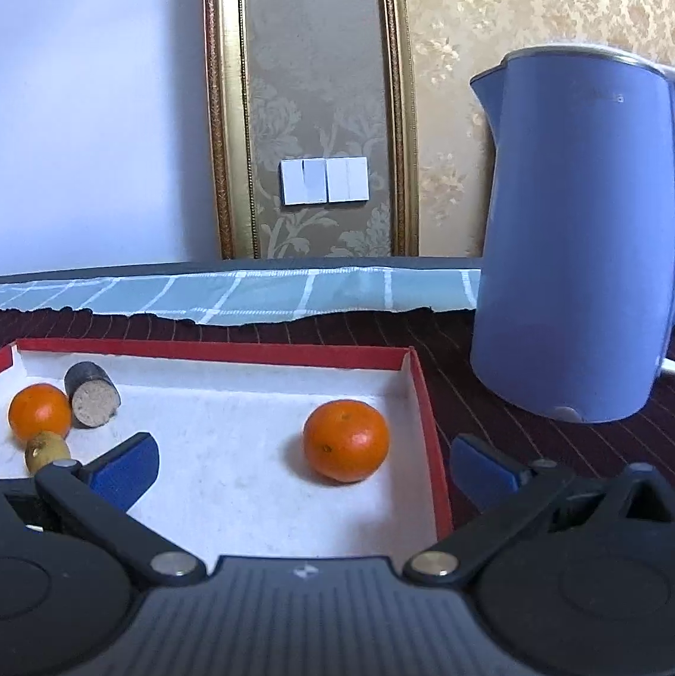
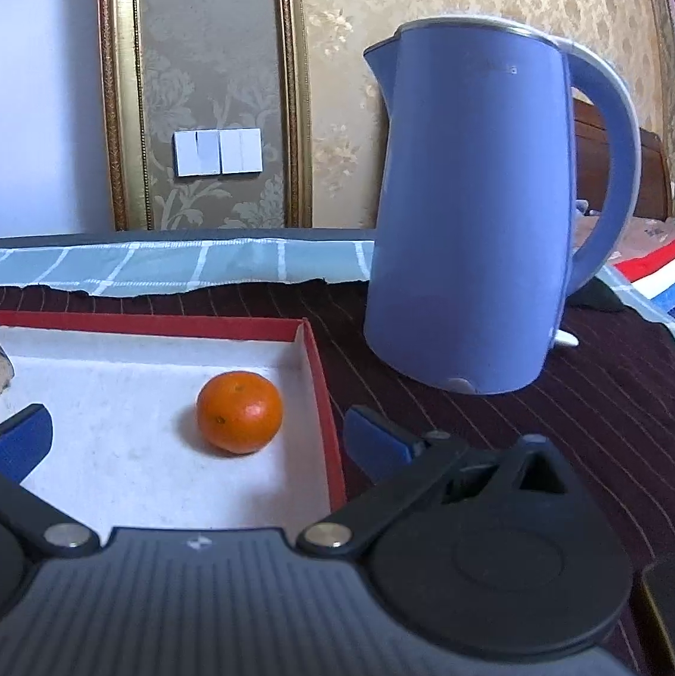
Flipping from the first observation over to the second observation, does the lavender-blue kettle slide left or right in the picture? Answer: left
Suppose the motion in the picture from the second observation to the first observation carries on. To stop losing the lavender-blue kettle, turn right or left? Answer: right
